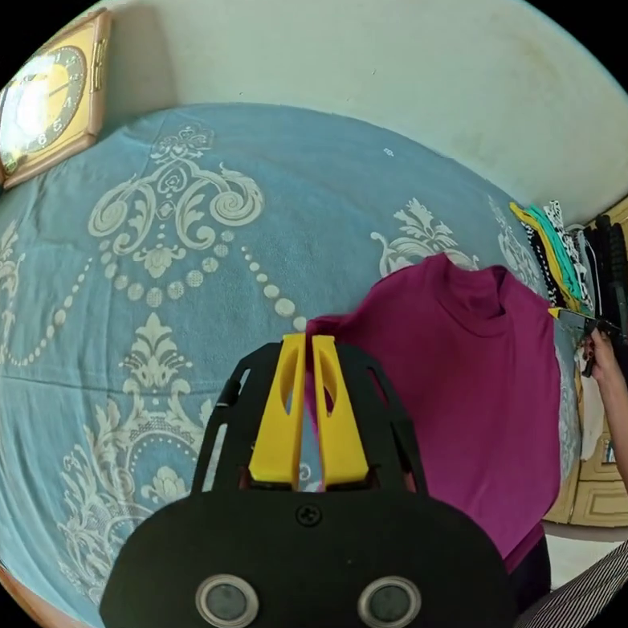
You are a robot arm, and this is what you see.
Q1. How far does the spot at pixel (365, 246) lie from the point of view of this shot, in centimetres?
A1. About 26.8 cm.

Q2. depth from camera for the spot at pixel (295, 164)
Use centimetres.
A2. About 28.9 cm.

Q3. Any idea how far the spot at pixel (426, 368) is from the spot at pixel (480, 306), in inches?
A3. About 5.8 in.

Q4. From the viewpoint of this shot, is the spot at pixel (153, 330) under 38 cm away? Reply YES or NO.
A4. YES.

